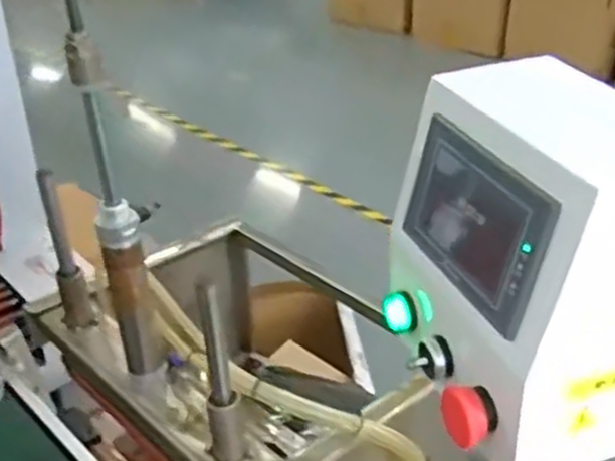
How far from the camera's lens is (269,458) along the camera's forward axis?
0.672 metres

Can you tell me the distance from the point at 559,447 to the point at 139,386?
0.401 meters

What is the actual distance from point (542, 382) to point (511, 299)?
49mm

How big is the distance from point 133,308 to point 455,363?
301 mm

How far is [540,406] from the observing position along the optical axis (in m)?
0.453

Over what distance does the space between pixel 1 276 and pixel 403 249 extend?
836 millimetres

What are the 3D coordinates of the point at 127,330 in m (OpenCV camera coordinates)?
(-0.158, 0.088, 0.709)

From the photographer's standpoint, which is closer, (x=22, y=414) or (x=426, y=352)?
(x=426, y=352)

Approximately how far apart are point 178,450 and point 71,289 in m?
0.209

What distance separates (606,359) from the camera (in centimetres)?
45.5

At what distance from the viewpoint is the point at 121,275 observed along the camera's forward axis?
0.675 metres

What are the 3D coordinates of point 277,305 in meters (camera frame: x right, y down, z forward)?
(-0.069, 0.177, 1.893)

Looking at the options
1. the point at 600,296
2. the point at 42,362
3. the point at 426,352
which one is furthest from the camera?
the point at 42,362

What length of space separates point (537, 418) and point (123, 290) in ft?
1.209

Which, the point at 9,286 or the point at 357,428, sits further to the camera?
the point at 9,286

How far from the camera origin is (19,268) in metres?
1.226

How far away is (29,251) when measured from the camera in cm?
123.0

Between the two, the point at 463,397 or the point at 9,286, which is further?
the point at 9,286

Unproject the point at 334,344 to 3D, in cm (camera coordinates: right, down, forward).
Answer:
(6.4, 27.5, 193.2)

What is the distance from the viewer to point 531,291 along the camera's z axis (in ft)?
1.435

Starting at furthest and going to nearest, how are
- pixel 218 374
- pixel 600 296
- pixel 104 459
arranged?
1. pixel 104 459
2. pixel 218 374
3. pixel 600 296

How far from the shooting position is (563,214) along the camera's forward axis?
0.416 meters

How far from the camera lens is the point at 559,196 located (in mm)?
418
